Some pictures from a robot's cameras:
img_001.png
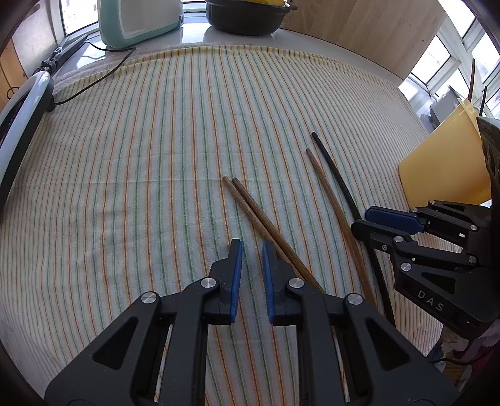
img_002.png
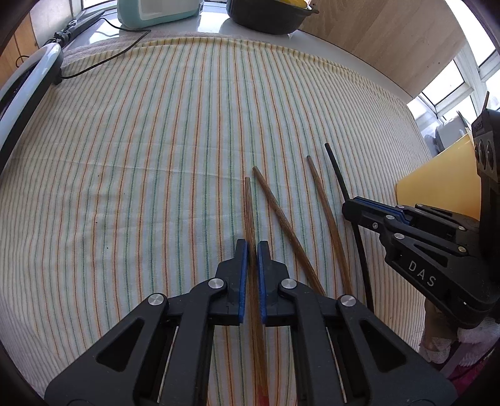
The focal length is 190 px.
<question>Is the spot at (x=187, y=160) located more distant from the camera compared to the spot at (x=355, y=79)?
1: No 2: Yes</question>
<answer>1</answer>
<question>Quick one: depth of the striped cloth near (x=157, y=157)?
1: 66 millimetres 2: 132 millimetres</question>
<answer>2</answer>
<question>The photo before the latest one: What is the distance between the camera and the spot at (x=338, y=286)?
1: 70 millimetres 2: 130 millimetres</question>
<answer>2</answer>
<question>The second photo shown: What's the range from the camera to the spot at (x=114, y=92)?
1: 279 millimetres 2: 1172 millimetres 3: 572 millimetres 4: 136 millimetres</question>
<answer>4</answer>
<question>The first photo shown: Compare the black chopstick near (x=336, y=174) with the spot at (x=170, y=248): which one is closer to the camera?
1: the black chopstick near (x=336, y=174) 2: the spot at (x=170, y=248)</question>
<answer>2</answer>
